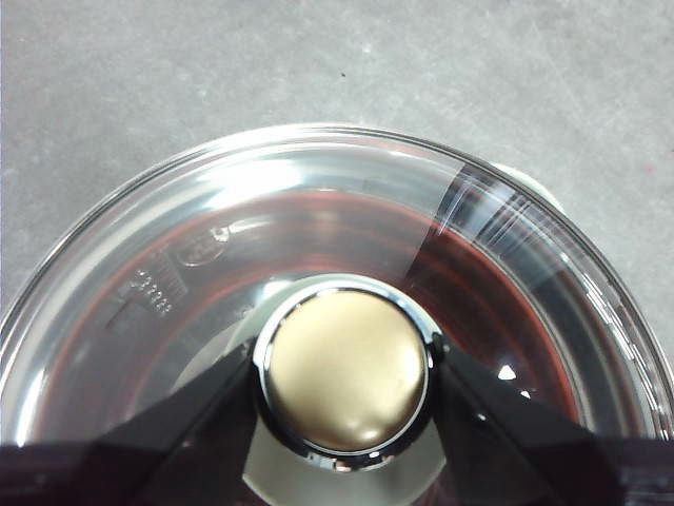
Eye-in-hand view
the surface at (293, 199) z-depth (m) = 0.190
the surface at (274, 272) depth value (m) = 0.195
measured depth of the surface at (144, 304) (m) = 0.181
distance camera to the surface at (110, 339) (m) = 0.175
the surface at (159, 383) observed depth (m) = 0.184
dist the surface at (144, 304) to the surface at (110, 339) (m) = 0.017
